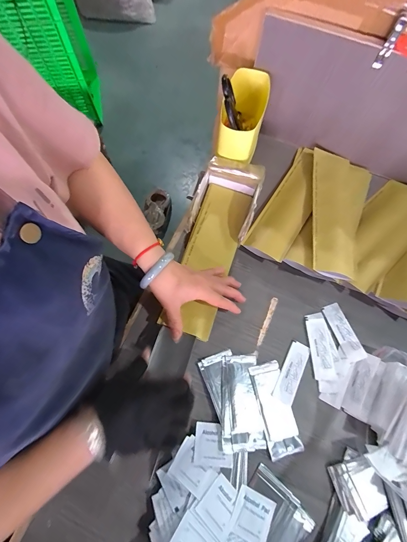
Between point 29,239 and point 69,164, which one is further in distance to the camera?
point 69,164

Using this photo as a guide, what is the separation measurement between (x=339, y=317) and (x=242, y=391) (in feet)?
0.663

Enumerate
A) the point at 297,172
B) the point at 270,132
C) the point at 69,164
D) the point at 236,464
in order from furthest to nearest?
1. the point at 270,132
2. the point at 297,172
3. the point at 236,464
4. the point at 69,164

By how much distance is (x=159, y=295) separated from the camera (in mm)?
381

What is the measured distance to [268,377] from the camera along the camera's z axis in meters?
0.403

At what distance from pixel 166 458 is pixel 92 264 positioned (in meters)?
0.287

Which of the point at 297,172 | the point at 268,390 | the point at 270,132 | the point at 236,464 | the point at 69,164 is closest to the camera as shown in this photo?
the point at 69,164

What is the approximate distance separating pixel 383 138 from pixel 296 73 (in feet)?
0.649

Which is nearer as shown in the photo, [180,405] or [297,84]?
[180,405]

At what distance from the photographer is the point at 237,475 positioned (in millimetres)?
352

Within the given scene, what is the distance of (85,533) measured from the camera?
1.091 ft

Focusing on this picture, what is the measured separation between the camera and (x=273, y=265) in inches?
18.52

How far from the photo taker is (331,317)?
0.440 meters

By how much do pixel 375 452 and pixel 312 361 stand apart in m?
0.130

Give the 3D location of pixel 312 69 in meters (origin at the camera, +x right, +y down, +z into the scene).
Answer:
(0.179, -0.330, 0.434)

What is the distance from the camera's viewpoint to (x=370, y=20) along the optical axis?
0.381 metres

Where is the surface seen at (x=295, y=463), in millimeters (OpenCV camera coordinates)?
(129, 268, 369)

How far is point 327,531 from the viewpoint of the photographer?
1.111 ft

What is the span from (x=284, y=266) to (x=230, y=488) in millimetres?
334

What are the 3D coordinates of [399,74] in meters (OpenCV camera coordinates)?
(0.293, -0.293, 0.396)

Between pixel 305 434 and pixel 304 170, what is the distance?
1.526ft

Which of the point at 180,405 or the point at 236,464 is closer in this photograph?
the point at 180,405

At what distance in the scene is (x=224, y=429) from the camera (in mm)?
366
